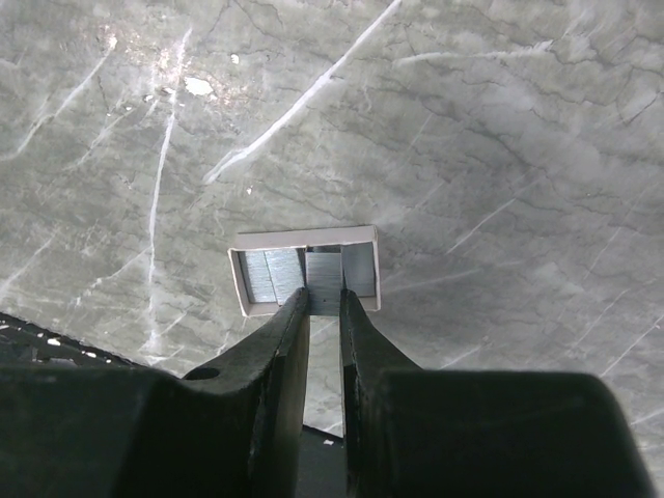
The distance from the camera to the box near (304, 232) is 0.155 m.
Straight-line distance, the spot at (208, 42) to the box near (304, 232): 0.071 m.
The Euclidean distance from the spot at (309, 218) to the spot at (376, 122) measures 0.042 m.
Checking the spot at (448, 213) against the spot at (299, 467), the farther from the camera turns out to be the spot at (299, 467).
Along the camera's viewing axis, the spot at (309, 218) is 0.153 m out.
From where the picture was taken, the spot at (208, 42) is about 0.126 m away.
Comparing the spot at (206, 78) with the spot at (59, 229), the object at greater depth is the spot at (59, 229).
The spot at (376, 122) has a depth from the camera of 0.135 m.
